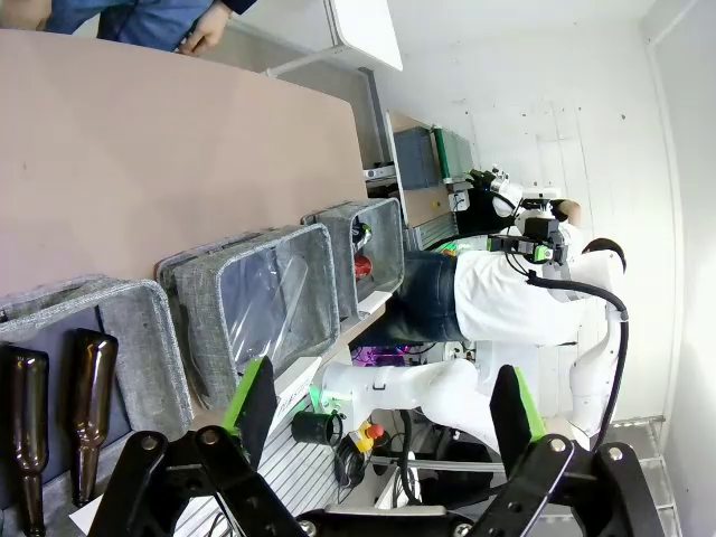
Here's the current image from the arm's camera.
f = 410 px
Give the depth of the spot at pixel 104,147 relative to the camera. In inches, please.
16.4
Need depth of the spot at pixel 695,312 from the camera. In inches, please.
98.5
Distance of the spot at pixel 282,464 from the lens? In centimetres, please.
88.8
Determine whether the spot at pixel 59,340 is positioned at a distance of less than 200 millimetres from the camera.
No.
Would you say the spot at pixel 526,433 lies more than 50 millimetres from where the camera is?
Yes.
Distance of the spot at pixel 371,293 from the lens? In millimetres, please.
951
